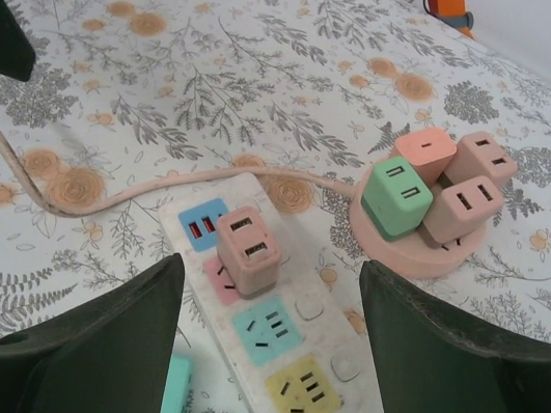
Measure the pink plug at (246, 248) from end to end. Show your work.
True size: about 5.1 cm
Edges: (227, 214), (268, 286)
Size in pixels = sqrt((268 - 227)^2 + (286 - 214)^2) = 83 px
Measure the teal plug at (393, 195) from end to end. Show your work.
True size: about 5.0 cm
Edges: (374, 166), (415, 227)
Size in pixels = sqrt((415 - 374)^2 + (227 - 166)^2) = 73 px
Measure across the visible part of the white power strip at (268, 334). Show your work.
True size: about 7.7 cm
Edges: (223, 356), (334, 303)
Size in pixels = sqrt((334 - 223)^2 + (356 - 303)^2) = 123 px
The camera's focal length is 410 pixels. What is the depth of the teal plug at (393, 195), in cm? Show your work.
Depth = focal length * true size / size in pixels = 410 * 5.0 / 73 = 28.1 cm
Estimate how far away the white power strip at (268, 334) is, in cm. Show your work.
Depth = focal length * true size / size in pixels = 410 * 7.7 / 123 = 25.7 cm
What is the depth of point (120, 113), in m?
0.37
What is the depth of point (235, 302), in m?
0.26
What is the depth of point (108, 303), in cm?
9.9
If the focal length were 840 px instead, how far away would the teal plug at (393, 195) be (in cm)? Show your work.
Depth = focal length * true size / size in pixels = 840 * 5.0 / 73 = 57.5 cm
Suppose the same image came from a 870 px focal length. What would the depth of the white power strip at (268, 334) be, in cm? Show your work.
Depth = focal length * true size / size in pixels = 870 * 7.7 / 123 = 54.5 cm
